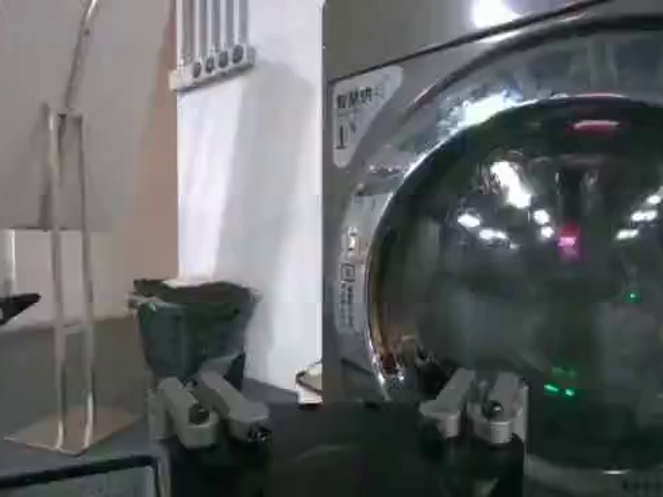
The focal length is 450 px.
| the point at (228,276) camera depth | 81.1 in |
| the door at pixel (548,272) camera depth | 20.4 in |
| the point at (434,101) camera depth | 22.0 in |
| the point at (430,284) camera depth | 24.0 in |
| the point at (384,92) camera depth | 24.5 in |
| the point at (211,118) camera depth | 84.8 in |
